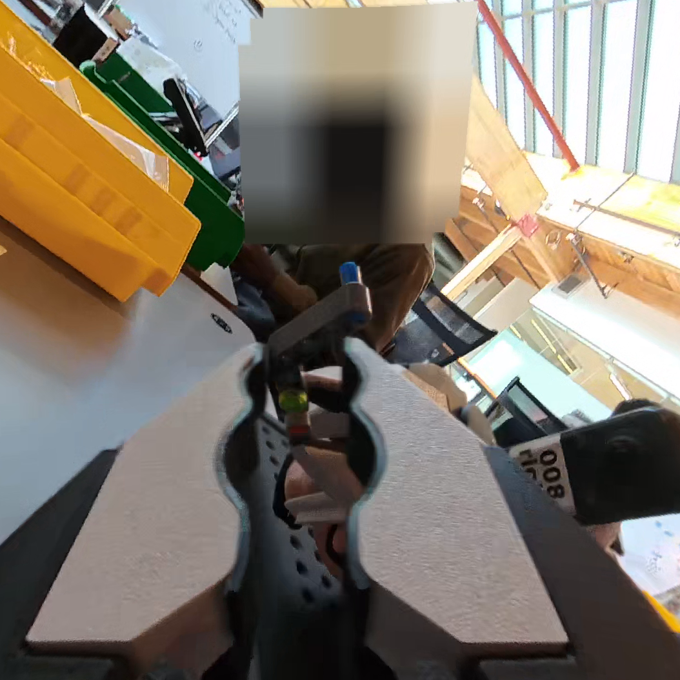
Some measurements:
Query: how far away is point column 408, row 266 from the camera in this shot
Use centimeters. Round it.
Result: 116 centimeters
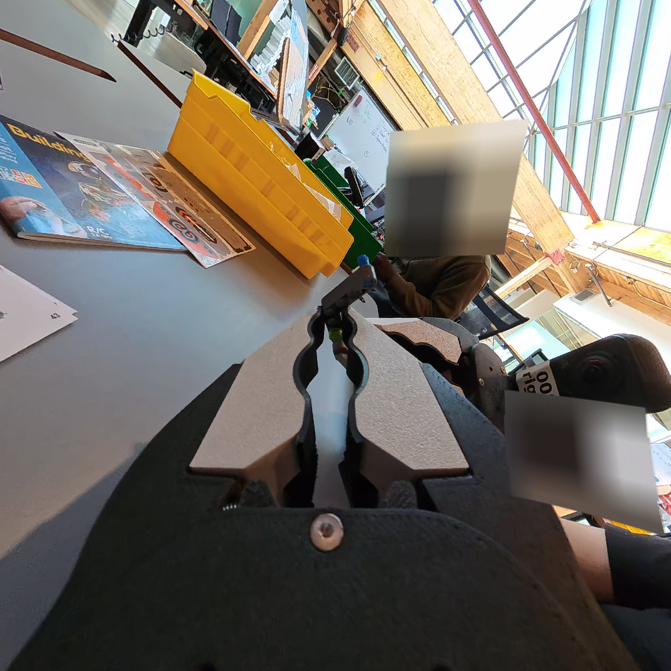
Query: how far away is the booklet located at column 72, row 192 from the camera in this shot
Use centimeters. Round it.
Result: 21 centimeters
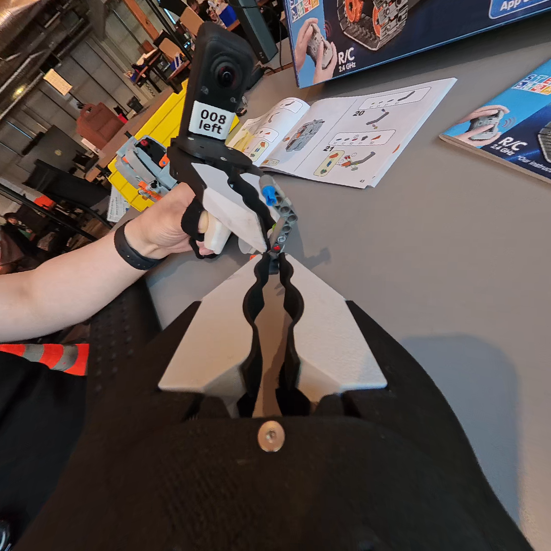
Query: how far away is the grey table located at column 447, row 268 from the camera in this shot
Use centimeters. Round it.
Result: 13 centimeters
